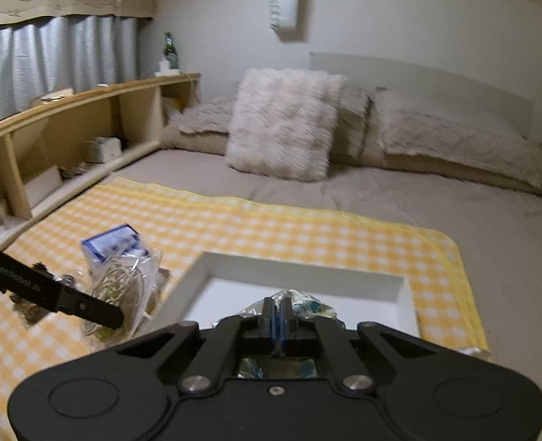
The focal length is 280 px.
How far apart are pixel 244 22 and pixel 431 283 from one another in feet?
4.35

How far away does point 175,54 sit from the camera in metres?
1.21

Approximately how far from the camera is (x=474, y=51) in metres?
0.83

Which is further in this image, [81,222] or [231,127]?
[231,127]

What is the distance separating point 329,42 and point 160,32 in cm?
91.7

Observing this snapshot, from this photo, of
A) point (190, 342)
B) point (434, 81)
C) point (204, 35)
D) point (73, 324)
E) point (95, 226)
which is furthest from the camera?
point (204, 35)

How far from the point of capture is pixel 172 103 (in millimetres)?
1256

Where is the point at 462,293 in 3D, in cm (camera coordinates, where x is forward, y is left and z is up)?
(38.2, -33.3, -12.3)

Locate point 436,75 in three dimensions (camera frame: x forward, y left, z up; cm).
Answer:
(96.2, -74.2, 67.2)

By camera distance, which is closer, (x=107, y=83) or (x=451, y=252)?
(x=451, y=252)

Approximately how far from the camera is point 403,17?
2.871 feet

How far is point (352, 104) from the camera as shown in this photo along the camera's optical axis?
0.94 m

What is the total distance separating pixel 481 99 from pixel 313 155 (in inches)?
37.76

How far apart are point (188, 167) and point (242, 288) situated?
2.038 ft

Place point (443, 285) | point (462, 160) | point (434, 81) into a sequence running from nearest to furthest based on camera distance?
point (443, 285), point (462, 160), point (434, 81)

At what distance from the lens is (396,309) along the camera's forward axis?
0.37m

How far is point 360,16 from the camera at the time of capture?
0.94m

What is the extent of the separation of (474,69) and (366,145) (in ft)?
2.49

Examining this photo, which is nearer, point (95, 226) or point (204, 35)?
point (95, 226)

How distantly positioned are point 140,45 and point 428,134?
1.55 metres

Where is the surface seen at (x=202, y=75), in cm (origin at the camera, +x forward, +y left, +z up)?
(128.1, 36.0, 76.4)

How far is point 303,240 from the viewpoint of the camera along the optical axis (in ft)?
1.78

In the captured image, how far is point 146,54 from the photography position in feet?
4.14
